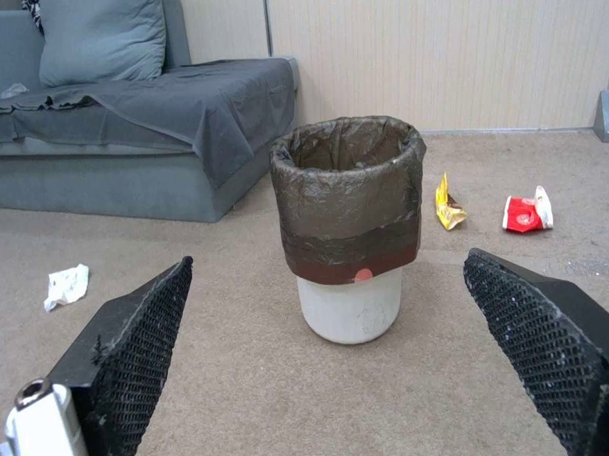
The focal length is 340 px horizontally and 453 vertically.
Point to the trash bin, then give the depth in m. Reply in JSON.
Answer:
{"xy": [350, 224], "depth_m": 0.497}

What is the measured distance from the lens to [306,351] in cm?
59.2

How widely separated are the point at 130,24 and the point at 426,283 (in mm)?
1345

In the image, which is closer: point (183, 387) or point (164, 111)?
point (183, 387)

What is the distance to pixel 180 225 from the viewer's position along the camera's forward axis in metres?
1.024

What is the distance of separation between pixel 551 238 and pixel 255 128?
832 millimetres

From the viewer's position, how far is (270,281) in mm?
768

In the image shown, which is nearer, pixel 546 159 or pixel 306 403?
pixel 306 403

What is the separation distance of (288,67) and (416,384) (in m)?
1.135

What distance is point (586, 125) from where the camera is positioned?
4.174 ft

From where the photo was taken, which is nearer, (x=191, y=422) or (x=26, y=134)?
(x=191, y=422)

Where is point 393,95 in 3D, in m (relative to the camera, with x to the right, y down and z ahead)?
(0.376, -0.421, 1.440)

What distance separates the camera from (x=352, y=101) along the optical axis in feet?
4.943

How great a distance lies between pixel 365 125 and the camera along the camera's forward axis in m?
0.655

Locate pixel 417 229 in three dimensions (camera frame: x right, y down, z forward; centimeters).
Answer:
(17.5, 0.2, 52.8)

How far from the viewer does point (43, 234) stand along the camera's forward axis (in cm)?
108.7

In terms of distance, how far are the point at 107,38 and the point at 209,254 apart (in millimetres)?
958

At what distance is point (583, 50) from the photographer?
1175mm
